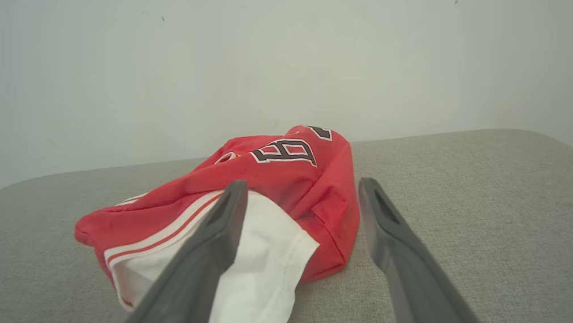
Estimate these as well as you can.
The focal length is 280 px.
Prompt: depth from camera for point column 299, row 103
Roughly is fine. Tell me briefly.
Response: The camera sees point column 299, row 103 at a depth of 640mm.

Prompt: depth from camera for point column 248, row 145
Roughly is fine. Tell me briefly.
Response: The camera is separated from point column 248, row 145 by 337mm.

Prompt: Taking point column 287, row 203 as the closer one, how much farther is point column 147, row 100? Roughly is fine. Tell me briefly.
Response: Depth-wise, point column 147, row 100 exceeds point column 287, row 203 by 443mm.

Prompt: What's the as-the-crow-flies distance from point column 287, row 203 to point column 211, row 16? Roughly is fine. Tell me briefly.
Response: Taking depth into account, point column 287, row 203 and point column 211, row 16 are 502mm apart.

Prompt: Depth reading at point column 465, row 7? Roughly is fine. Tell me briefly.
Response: Relative to the camera, point column 465, row 7 sits at a depth of 514mm.

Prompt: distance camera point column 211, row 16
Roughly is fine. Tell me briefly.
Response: Measured from the camera, point column 211, row 16 is 598mm away.

